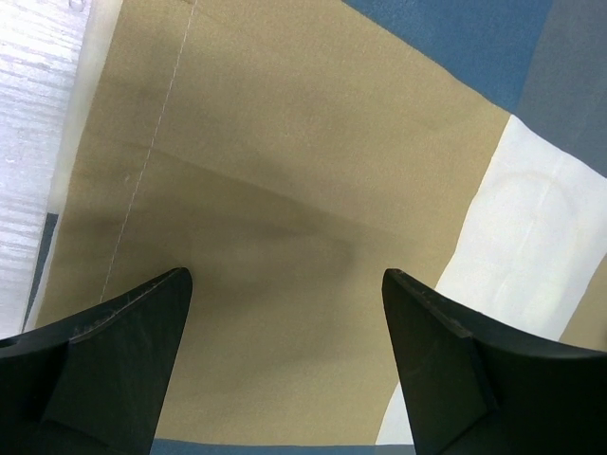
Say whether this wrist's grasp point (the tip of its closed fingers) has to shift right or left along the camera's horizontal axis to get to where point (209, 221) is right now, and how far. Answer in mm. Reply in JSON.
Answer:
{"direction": "left", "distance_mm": 29}

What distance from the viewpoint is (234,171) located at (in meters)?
0.139

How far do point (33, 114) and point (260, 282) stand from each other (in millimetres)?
97

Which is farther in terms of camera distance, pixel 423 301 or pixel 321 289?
pixel 321 289

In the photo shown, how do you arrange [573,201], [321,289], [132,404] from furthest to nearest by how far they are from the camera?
[573,201] > [321,289] > [132,404]

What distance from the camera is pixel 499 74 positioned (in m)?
0.175

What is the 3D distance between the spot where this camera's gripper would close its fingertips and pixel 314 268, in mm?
19

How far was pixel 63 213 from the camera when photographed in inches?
4.80

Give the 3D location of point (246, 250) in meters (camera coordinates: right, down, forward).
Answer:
(-0.022, 0.007, 0.150)

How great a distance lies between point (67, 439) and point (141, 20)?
0.116 meters

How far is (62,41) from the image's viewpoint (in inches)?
4.31

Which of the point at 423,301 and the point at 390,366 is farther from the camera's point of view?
the point at 390,366

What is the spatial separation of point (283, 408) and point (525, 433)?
0.138 metres

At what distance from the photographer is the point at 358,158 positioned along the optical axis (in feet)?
0.518

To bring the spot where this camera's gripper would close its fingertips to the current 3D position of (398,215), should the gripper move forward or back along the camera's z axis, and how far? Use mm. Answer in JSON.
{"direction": "forward", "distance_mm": 25}

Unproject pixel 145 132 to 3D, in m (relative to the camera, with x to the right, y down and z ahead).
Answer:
(-0.052, -0.034, 0.124)

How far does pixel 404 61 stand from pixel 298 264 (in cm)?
9.7

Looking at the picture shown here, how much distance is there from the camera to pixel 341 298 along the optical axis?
0.574ft

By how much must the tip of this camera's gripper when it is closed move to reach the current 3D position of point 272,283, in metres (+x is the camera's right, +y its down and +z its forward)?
(-0.006, 0.005, 0.009)

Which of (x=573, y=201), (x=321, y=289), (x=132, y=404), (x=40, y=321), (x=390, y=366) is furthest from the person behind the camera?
(x=573, y=201)

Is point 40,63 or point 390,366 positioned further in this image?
point 390,366

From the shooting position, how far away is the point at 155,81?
121 mm

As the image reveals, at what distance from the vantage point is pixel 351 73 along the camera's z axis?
0.480 feet

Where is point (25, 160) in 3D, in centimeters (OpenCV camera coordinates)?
(-8.6, -2.3, 11.5)

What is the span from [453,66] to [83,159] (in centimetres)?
15.4

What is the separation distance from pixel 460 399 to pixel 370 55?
12.7 cm

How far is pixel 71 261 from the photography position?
12.6 cm
